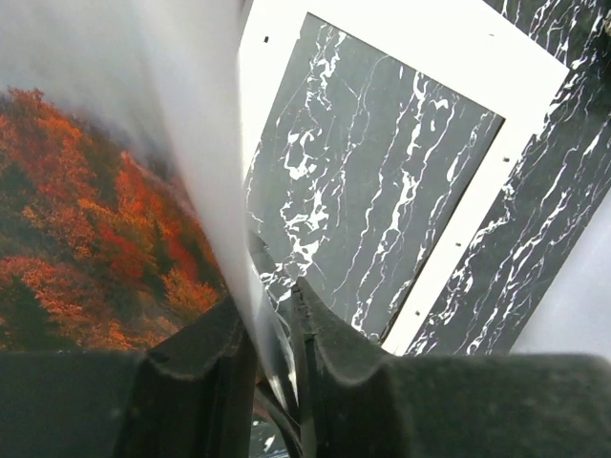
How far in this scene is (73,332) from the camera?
307 millimetres

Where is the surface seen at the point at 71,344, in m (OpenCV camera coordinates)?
(-0.184, 0.091, 0.311)

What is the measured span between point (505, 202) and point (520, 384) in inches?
20.79

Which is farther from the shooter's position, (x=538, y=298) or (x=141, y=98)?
(x=538, y=298)

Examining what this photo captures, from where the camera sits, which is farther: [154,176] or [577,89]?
[577,89]

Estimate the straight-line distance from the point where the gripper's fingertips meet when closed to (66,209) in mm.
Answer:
189

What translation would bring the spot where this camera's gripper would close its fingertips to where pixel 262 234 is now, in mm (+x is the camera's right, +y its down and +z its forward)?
(-26, -15, 206)

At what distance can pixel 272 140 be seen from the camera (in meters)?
0.318

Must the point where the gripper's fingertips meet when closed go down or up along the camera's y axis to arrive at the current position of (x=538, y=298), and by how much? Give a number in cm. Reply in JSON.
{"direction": "down", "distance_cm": 9.3}

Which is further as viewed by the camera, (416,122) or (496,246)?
(496,246)

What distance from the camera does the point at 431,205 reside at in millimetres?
446

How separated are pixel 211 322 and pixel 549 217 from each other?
1.964ft

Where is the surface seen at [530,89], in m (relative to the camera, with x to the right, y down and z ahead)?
(0.226, -0.141, 0.429)

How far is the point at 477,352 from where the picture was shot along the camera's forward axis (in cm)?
67.8

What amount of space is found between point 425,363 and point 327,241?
36.3cm

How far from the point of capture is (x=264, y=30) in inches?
10.79

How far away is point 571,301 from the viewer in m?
0.707

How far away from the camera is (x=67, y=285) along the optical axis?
287 millimetres

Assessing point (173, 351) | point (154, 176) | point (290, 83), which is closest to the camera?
point (173, 351)

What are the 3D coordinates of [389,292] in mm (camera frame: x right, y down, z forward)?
(97, 73, 484)

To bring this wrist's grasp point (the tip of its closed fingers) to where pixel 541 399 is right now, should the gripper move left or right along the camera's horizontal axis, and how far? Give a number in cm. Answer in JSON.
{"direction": "right", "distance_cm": 3.0}

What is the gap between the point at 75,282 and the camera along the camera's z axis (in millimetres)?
289

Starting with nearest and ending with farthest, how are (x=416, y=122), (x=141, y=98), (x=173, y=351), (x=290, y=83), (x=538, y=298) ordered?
1. (x=173, y=351)
2. (x=141, y=98)
3. (x=290, y=83)
4. (x=416, y=122)
5. (x=538, y=298)

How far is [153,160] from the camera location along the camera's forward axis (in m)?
0.271

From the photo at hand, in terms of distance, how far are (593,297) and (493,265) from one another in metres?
0.245

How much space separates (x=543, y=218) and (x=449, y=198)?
0.669 ft

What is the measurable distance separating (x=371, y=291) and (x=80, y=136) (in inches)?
13.05
